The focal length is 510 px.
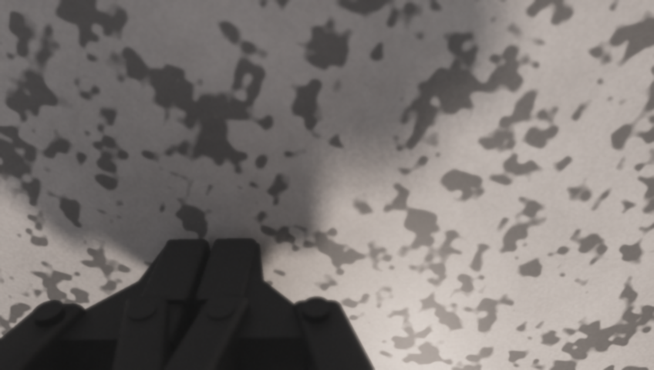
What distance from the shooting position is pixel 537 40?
0.269ft

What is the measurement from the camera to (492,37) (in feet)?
0.269

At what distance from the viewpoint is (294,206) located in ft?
0.321

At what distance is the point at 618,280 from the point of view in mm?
104

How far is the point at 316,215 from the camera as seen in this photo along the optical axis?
9.9cm

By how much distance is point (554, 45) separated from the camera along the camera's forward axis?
8.2 centimetres

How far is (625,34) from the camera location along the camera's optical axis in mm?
81

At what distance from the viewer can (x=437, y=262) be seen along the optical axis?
4.06 inches

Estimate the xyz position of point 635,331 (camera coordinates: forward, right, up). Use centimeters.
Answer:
(11.1, 6.7, -3.2)

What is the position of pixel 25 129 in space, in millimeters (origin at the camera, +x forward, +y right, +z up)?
(91, -54, 10)

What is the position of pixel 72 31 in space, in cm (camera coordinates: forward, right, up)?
(8.3, -4.1, 2.5)

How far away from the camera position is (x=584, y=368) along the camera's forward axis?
11.6cm
